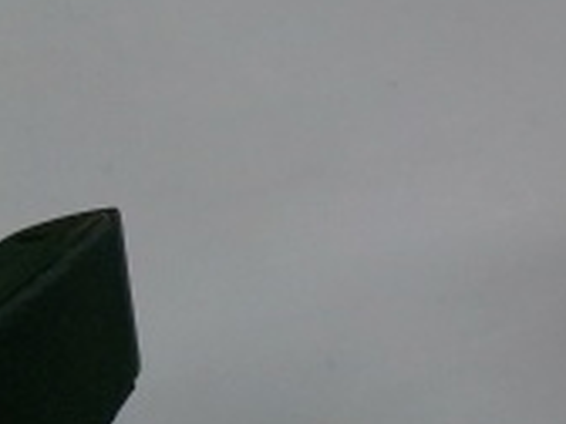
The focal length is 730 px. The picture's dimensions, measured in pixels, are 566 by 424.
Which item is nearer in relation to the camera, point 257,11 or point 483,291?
point 483,291

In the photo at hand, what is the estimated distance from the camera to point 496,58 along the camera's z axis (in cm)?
33.6

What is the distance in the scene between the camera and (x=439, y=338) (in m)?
0.24

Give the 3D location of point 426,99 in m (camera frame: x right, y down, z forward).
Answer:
(0.062, -0.049, 0.312)

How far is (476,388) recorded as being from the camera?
224 mm

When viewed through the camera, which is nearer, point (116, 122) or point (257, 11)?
point (116, 122)

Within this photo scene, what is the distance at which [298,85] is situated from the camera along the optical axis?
31.0 cm

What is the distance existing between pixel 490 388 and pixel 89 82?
0.19 meters

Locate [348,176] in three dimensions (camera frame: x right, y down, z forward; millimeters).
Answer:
(26, -13, 279)

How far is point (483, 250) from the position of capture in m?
0.26

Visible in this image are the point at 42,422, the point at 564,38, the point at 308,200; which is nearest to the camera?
the point at 42,422

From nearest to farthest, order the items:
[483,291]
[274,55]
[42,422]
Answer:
[42,422], [483,291], [274,55]

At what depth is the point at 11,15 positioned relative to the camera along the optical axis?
320mm

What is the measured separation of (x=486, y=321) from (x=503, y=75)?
0.454 ft

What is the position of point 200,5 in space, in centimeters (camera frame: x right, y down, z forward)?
(-3.4, -9.1, 33.8)

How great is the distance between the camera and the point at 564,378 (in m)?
0.23

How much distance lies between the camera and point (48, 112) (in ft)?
0.94

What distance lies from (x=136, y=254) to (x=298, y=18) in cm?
14.6

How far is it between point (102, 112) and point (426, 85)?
13.2cm

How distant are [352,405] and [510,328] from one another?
6.3 centimetres

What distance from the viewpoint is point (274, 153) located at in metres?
0.28

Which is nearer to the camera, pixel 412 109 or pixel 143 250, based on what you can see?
pixel 143 250
